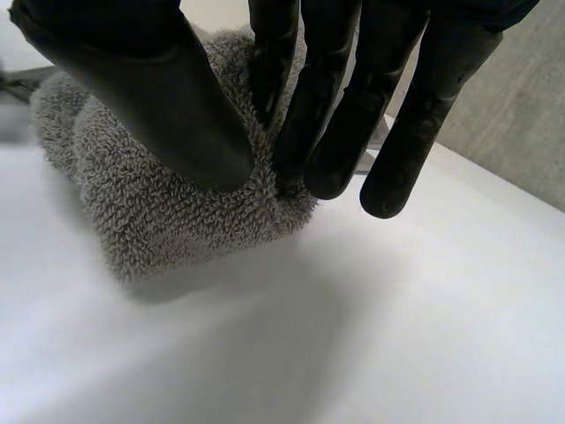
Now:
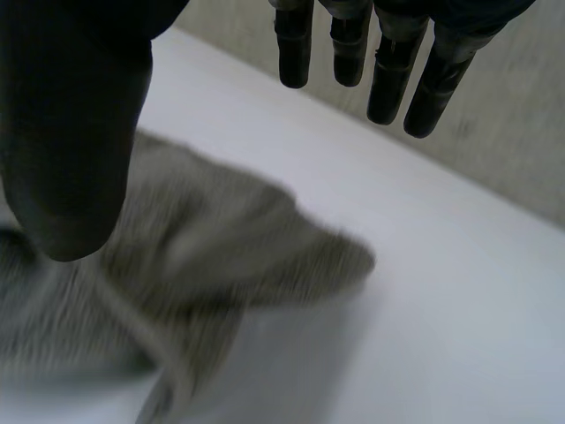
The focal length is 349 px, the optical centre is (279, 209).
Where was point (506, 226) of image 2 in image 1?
out of view
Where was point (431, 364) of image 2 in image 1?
out of view
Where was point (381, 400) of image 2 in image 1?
out of view
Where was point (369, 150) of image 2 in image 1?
[513, 206]
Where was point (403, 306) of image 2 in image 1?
out of view
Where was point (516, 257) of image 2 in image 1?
out of view
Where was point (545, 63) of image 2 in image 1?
out of view
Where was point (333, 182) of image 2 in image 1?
[484, 243]
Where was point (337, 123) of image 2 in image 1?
[468, 170]
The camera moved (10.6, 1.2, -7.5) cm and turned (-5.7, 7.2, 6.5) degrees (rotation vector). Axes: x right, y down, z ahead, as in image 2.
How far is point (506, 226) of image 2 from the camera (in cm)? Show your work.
Same point in image 1: out of view, so can't triangulate
Depth by eye ≈ 51.3 cm
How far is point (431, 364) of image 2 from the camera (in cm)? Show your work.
Same point in image 1: out of view, so can't triangulate
Depth by eye ≈ 31.3 cm
